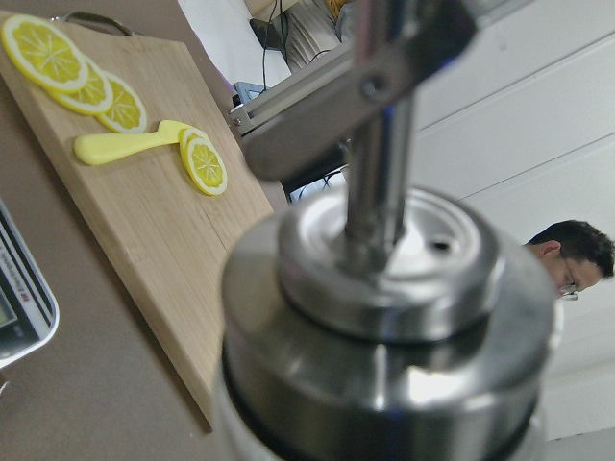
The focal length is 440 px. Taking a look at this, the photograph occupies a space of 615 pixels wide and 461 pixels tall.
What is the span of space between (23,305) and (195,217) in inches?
6.95

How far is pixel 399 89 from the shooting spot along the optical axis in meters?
0.097

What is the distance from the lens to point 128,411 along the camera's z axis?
0.277 meters

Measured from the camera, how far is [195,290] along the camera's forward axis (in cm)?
35.1

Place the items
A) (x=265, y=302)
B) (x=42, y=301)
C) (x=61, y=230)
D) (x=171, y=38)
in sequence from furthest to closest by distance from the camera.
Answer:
1. (x=171, y=38)
2. (x=61, y=230)
3. (x=42, y=301)
4. (x=265, y=302)

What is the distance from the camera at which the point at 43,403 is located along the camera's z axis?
236 mm

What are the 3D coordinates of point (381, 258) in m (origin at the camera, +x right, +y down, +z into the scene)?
(0.020, 0.008, 0.123)

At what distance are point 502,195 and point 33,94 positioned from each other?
2311 millimetres

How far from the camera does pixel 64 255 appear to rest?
282 millimetres

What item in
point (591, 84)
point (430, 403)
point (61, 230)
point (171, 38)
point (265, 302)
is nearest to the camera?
point (430, 403)

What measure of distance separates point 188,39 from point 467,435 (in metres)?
0.550

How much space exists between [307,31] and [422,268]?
140.0 centimetres

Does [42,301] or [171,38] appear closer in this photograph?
[42,301]

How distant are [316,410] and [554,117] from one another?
2.380 metres

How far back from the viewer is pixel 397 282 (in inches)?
4.58

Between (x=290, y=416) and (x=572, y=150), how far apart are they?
7.905 feet

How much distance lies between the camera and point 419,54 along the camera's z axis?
0.306 feet

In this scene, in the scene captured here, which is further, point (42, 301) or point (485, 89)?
point (485, 89)

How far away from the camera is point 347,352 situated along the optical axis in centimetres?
11.3

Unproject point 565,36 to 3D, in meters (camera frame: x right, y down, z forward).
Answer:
(1.157, -0.867, 1.993)

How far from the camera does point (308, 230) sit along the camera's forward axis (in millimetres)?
135

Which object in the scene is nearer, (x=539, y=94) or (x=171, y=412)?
(x=171, y=412)

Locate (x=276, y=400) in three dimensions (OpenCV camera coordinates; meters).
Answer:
(-0.008, 0.045, 0.116)
